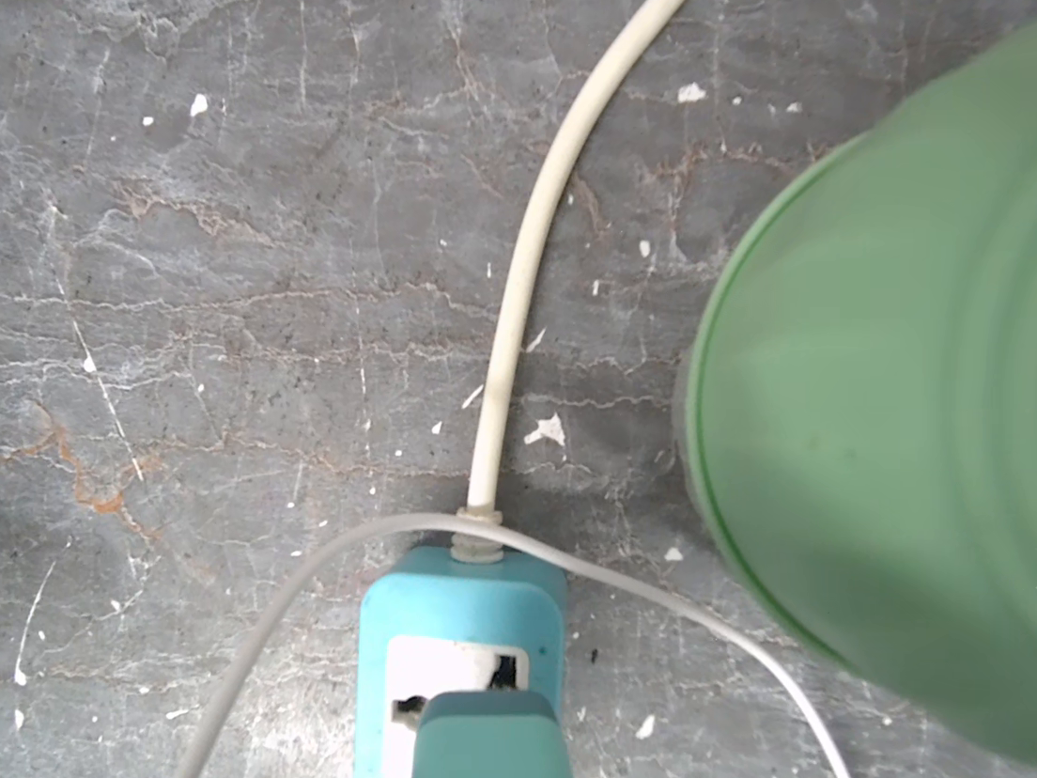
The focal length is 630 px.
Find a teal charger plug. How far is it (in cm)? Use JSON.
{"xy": [460, 628], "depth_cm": 14.1}
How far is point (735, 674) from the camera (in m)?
0.167
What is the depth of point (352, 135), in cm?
17.4
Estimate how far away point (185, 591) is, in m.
0.186
